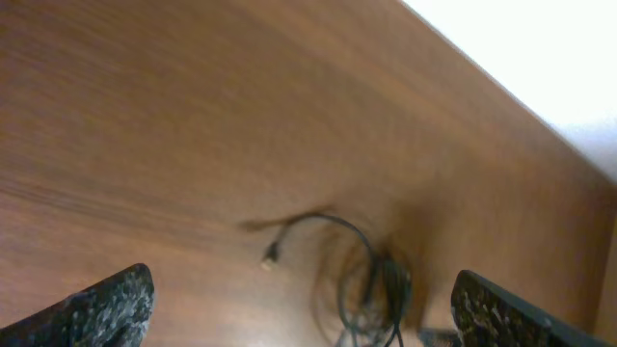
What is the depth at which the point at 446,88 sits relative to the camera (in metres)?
0.527

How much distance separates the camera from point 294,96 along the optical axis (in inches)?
15.59

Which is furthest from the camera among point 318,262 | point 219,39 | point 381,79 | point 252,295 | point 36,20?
point 381,79

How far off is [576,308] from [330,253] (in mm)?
766

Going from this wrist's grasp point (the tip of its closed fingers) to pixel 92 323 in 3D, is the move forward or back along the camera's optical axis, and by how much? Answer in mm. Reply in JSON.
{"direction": "back", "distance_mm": 28}

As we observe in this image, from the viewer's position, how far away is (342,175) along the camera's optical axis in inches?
17.06

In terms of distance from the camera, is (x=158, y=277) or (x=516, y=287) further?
(x=516, y=287)

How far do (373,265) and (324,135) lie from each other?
0.678 feet

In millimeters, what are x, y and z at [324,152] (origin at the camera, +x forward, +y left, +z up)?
(419, -20, 28)

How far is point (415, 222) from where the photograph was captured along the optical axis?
1.643 ft

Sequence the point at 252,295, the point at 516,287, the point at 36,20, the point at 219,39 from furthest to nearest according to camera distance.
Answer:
the point at 516,287, the point at 252,295, the point at 219,39, the point at 36,20

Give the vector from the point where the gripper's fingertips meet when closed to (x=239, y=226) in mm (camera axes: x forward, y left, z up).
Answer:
(272, 81, -27)

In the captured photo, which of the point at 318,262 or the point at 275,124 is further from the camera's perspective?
the point at 318,262

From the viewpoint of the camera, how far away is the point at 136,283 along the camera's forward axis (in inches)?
3.34

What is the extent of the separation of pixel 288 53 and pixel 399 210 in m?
0.281

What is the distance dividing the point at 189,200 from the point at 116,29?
0.185 meters

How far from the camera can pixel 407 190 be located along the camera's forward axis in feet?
1.611

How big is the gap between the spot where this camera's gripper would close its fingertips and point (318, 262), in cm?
33.5

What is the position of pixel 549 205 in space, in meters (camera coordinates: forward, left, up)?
(0.698, -0.543, -0.071)

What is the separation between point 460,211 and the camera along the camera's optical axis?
552mm

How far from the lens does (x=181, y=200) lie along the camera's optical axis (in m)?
0.337

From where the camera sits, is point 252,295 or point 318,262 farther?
point 318,262

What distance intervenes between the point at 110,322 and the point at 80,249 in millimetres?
282

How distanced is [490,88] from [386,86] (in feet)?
0.842

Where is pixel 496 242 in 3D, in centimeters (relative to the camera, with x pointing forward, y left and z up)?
(60.6, -36.4, -13.3)

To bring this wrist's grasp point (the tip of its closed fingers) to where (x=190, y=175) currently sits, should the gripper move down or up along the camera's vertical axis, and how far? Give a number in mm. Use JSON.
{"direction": "up", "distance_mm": 32}

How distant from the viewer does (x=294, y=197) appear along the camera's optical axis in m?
0.400
